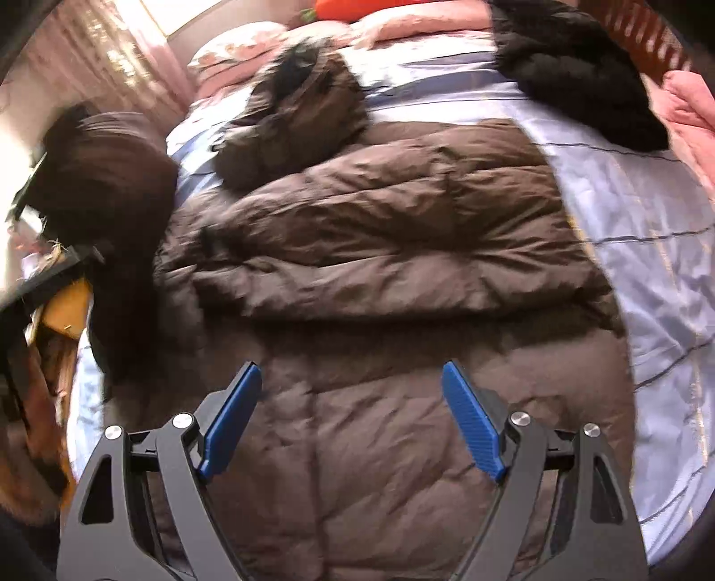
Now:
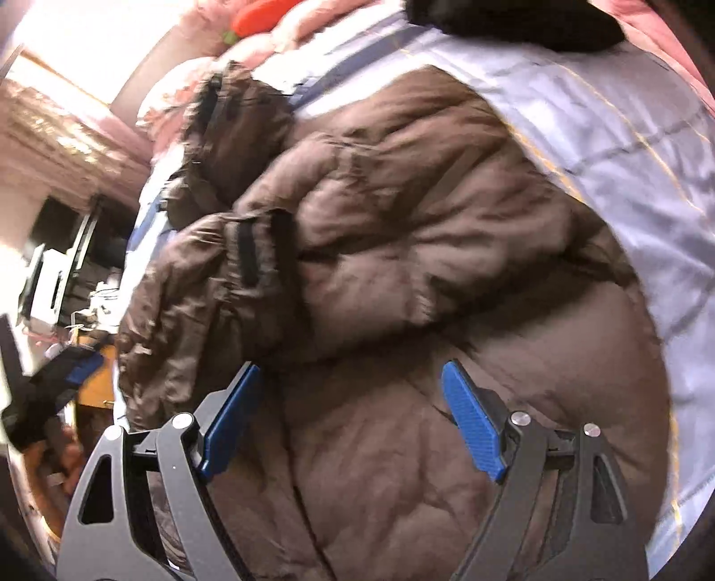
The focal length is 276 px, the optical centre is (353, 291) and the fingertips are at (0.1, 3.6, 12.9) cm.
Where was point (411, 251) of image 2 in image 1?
[472, 262]
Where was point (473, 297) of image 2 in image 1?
[509, 309]
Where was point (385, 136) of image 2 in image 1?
[477, 168]
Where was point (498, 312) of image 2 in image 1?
[523, 327]
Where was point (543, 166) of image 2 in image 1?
[577, 233]
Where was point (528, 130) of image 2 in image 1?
[572, 201]
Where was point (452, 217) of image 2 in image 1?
[508, 247]
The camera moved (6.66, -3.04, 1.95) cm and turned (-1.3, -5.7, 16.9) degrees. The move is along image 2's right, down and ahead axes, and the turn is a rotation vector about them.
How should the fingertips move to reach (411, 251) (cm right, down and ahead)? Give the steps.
Match in image 1: (472, 262)
Lens distortion: too large to triangulate
Depth by eye: about 17.5 cm
Right of the camera = (x - centre x) * depth / focal length = (411 - 353) * 17.5 / 276 = 3.7 cm
Down from the camera = (y - centre y) * depth / focal length = (251 - 291) * 17.5 / 276 = -2.5 cm
From the fingertips = (right, down, depth) - fingertips = (3.7, -2.5, 17.5) - (0.1, 3.6, 12.9) = (3.6, -6.1, 4.6) cm
If I closed now, would that point be between the fingertips? no
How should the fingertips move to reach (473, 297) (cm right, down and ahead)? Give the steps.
Match in image 1: (509, 309)
Lens distortion: too large to triangulate
Depth by eye: about 15.6 cm
Right of the camera: about 7.3 cm
Down from the camera: about 0.4 cm
From the fingertips = (right, down, depth) - fingertips = (7.3, 0.4, 15.6) - (0.1, 3.6, 12.9) = (7.2, -3.2, 2.7) cm
If I closed now, would that point be between the fingertips? no
